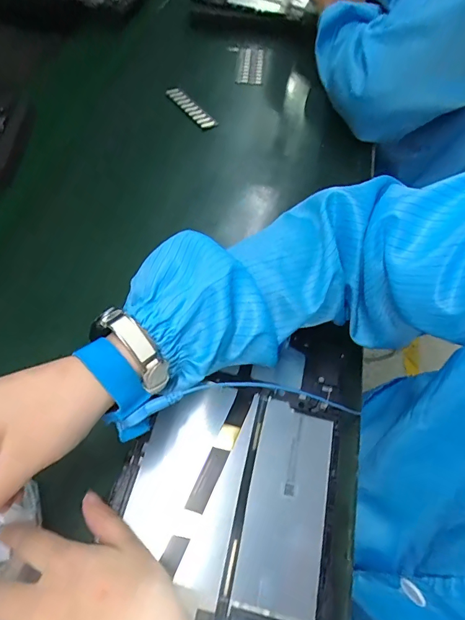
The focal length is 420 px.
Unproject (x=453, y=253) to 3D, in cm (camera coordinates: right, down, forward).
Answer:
(12.5, -3.2, 23.5)

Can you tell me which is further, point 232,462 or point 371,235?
point 232,462

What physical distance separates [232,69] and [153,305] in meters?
0.522

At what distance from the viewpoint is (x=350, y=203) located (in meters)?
0.282

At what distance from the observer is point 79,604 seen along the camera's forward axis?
0.689 feet

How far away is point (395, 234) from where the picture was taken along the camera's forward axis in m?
0.258

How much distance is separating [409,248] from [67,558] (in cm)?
27.0

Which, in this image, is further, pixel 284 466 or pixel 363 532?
pixel 363 532

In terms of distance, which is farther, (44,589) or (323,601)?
(323,601)

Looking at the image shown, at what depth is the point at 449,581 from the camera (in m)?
0.252

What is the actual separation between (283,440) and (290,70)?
0.600 m

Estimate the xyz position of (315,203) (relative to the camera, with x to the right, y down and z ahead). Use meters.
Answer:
(0.063, -0.080, 0.312)

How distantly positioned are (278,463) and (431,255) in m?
0.177

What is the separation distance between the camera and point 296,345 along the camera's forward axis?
35.5cm

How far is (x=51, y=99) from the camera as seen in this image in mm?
708

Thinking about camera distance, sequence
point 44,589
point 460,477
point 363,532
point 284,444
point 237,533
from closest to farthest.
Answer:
point 44,589 → point 460,477 → point 237,533 → point 284,444 → point 363,532

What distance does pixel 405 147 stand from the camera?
595 millimetres

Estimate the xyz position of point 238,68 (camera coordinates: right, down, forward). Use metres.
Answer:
(0.009, -0.369, 0.635)

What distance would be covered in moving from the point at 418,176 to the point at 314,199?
18.08 inches

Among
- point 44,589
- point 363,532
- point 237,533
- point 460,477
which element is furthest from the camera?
point 363,532

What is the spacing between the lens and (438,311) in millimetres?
253

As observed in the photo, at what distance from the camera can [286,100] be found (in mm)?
609

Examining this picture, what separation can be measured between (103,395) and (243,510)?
0.132 meters
